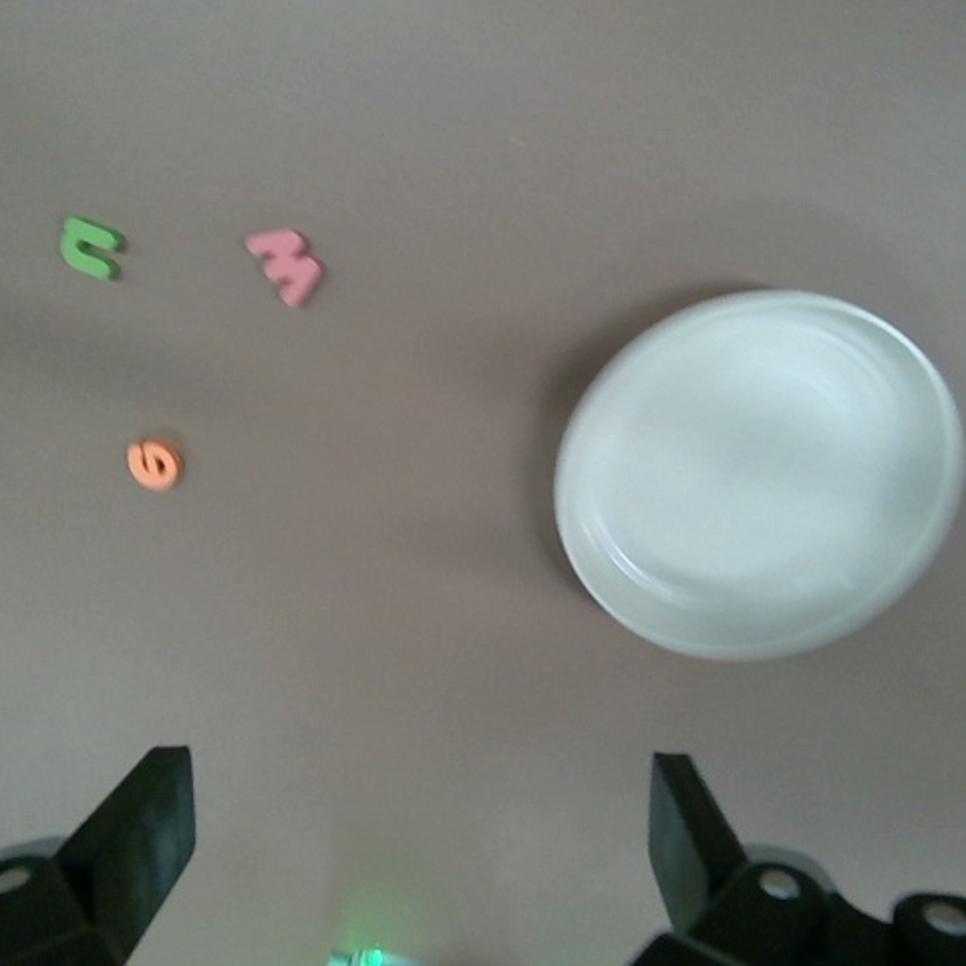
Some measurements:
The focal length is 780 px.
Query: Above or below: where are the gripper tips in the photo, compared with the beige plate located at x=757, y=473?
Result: below
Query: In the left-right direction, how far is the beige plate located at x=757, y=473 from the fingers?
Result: right: 159 mm
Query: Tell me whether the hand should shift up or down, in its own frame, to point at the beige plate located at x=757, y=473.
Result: up
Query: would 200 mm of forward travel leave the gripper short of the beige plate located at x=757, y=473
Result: yes
